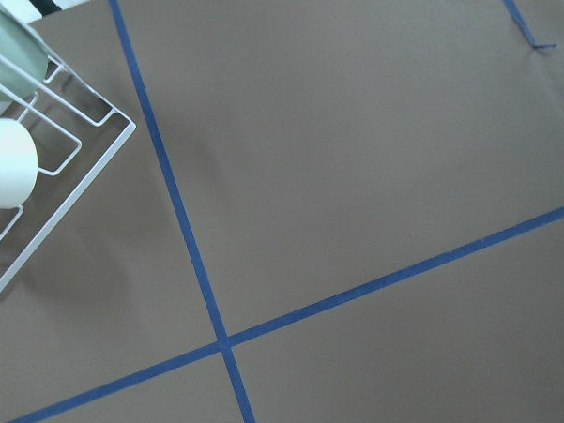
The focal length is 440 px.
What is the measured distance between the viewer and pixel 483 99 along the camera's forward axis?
0.445 metres

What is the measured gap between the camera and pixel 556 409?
1.280ft

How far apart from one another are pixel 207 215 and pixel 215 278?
2.48 inches

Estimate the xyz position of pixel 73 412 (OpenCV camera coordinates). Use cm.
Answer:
(-19.6, 18.9, 41.0)

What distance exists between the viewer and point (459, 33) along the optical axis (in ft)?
1.506

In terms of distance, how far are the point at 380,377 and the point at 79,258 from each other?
0.313 metres

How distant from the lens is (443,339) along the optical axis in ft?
1.332

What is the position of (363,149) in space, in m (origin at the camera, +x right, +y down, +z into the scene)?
(0.083, -0.063, 0.442)

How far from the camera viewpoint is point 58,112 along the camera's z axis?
0.463 meters

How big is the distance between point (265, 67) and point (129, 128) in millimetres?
156

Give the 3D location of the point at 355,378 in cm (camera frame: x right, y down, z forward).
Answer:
(6.8, 15.5, 40.3)

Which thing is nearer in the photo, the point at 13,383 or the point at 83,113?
the point at 13,383

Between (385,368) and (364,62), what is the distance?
0.307 meters

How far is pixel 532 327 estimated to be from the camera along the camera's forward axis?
404 millimetres

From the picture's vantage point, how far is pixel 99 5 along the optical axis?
48.6 cm

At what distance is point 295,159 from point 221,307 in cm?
16.3

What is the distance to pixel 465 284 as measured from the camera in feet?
1.357

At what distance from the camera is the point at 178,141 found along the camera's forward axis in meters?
0.453

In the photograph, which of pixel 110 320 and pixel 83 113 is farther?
pixel 83 113

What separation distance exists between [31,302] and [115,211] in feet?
0.394
